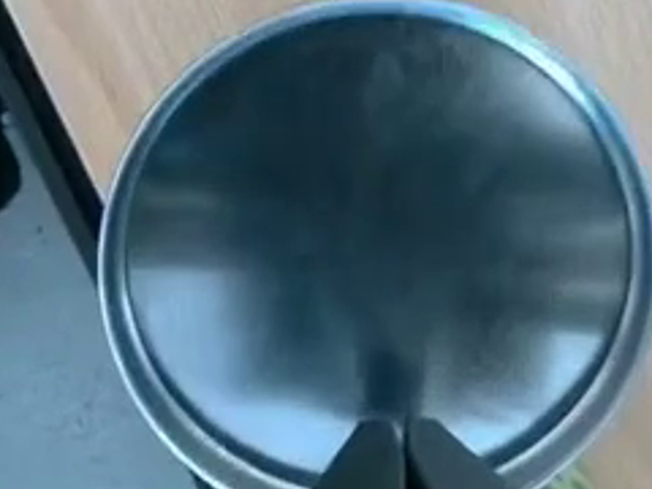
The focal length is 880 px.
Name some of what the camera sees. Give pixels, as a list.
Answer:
- can (373, 226)

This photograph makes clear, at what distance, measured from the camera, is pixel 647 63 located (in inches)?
7.30

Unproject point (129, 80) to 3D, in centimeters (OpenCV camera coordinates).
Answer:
(-4.2, -3.4, 18.8)

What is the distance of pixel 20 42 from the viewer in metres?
0.19

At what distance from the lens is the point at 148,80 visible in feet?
0.62

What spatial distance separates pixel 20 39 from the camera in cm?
19.2

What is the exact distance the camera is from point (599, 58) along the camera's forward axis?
185 mm

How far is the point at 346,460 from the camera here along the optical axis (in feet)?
0.29

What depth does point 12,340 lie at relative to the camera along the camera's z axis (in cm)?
99.9

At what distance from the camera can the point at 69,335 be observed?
3.271 ft
